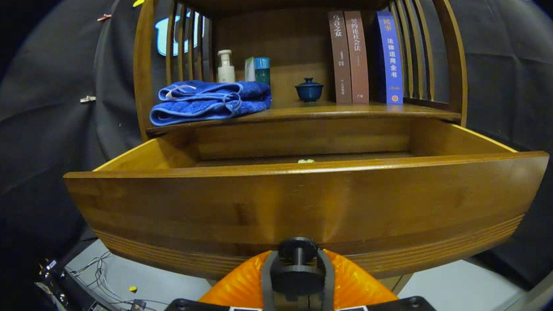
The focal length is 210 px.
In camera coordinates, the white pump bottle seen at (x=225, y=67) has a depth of 49.6 cm.
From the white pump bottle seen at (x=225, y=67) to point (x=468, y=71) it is 91.6 cm.
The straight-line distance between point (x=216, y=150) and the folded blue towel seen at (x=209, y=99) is 17.9 cm.
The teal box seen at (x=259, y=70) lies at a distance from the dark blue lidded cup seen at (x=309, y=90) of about 13.6 cm.
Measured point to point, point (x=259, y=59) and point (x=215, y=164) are 30.7 cm apart.
